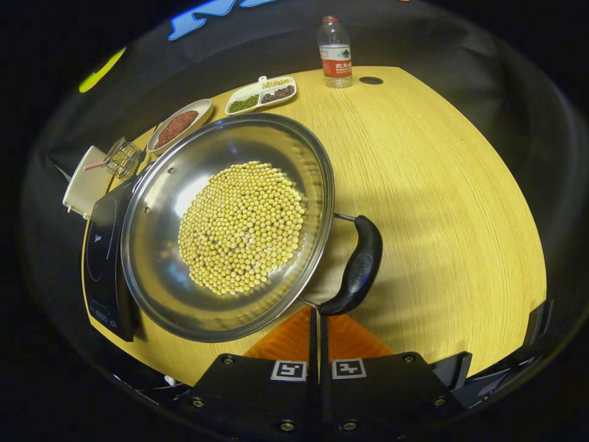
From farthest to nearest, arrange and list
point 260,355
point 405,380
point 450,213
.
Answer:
1. point 450,213
2. point 260,355
3. point 405,380

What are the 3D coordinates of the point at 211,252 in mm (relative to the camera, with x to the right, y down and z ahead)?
(-95, 38, 215)

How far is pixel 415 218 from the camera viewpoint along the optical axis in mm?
185

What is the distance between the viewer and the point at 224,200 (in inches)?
9.34

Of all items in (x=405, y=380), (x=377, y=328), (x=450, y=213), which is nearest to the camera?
(x=405, y=380)

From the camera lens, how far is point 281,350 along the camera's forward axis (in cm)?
8.1

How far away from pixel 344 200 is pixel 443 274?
0.453 feet

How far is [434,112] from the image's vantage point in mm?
250

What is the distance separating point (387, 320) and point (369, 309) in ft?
0.073

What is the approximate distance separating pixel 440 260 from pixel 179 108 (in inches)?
31.14

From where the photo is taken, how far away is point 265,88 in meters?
0.382

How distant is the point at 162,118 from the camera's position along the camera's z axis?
508 mm

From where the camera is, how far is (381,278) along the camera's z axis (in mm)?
170

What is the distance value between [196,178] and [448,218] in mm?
325

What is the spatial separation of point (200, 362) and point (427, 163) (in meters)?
0.413

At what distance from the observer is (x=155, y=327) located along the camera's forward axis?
0.213 m

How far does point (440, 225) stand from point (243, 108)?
16.64 inches

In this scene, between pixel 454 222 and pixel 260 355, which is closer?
pixel 260 355

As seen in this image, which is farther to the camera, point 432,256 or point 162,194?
point 162,194

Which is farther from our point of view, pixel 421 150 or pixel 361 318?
pixel 421 150

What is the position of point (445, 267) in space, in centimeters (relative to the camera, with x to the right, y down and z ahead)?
(14.9, 4.9, 15.4)

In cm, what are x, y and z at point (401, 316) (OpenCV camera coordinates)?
(9.8, 9.8, 14.8)

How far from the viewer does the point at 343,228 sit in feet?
0.654
